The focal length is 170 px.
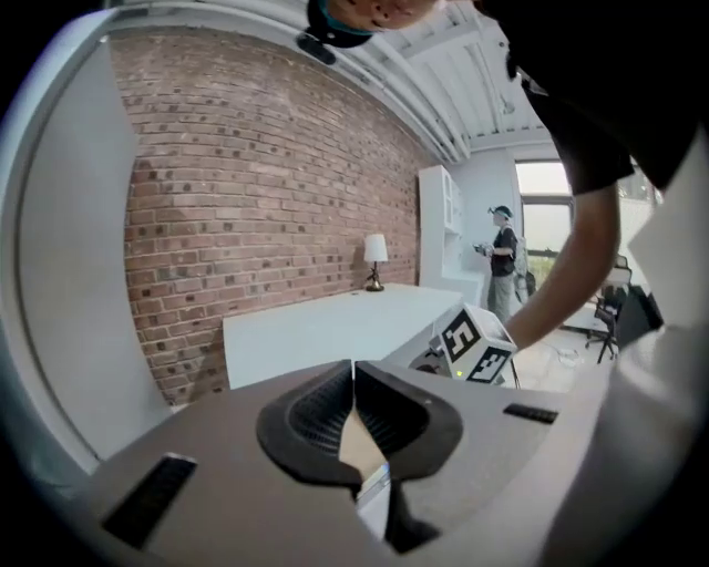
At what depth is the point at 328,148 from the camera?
88.4 centimetres

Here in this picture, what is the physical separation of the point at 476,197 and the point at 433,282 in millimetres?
1831

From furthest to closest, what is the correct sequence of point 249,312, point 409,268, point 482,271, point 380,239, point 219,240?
point 482,271 → point 409,268 → point 380,239 → point 249,312 → point 219,240

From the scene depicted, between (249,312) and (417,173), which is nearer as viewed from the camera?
(249,312)

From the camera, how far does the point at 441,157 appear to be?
2151 mm

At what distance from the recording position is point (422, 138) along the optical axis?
1.729 metres

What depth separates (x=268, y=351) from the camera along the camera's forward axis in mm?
425

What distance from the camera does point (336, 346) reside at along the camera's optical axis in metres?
0.474

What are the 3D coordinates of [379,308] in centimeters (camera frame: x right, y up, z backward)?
(12.8, -13.5, -80.3)

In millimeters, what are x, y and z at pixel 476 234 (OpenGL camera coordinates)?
(1965, 745, -2244)

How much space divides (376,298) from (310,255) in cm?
45.2

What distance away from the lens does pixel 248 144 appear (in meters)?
0.583

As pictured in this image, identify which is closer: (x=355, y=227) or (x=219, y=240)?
(x=219, y=240)

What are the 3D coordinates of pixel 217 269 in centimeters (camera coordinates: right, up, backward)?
(-57.9, 4.8, -59.6)

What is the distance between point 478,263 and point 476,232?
0.497 meters

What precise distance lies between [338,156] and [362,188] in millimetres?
286

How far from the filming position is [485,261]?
2.216 metres

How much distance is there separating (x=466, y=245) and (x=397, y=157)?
6.046 ft

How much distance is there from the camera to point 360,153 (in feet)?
3.495

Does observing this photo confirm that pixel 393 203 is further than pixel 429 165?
No

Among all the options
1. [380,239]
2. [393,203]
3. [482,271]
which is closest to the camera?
[380,239]

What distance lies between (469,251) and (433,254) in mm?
1315

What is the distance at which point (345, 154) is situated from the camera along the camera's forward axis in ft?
3.202
